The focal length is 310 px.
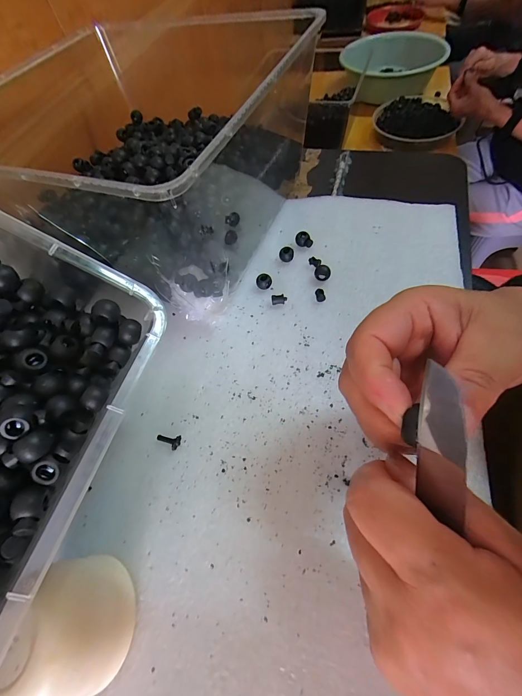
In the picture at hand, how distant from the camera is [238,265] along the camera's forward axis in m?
0.327

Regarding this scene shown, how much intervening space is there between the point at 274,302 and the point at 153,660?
264 mm

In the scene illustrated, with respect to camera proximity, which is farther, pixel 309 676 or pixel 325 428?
pixel 325 428

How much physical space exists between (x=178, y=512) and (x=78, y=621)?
69mm

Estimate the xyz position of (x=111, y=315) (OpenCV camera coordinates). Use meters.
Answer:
(-0.090, -0.019, 0.187)

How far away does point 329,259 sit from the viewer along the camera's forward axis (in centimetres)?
32.8

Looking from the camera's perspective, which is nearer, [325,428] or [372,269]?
[325,428]

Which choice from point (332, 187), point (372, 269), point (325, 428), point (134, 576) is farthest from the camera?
point (332, 187)

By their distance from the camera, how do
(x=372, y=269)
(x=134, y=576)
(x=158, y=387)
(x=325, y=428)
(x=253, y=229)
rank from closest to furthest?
(x=134, y=576) → (x=325, y=428) → (x=158, y=387) → (x=372, y=269) → (x=253, y=229)

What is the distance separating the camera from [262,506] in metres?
0.207

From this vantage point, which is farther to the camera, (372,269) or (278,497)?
(372,269)

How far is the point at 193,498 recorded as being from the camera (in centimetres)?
21.3

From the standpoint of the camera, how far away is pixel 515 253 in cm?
114.8

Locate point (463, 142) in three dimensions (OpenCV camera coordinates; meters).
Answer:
(0.547, -0.554, 0.837)

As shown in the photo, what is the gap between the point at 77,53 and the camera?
15.43 inches

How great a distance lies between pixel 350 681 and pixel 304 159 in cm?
52.9

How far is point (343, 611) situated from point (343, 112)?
0.944 meters

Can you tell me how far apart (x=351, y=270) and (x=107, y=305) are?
9.21 inches

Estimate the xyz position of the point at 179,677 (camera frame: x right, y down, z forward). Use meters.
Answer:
(-0.043, 0.173, 0.163)

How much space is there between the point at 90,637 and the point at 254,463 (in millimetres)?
125

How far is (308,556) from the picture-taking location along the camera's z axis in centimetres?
19.0

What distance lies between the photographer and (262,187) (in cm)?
38.2

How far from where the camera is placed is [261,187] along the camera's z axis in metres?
0.382
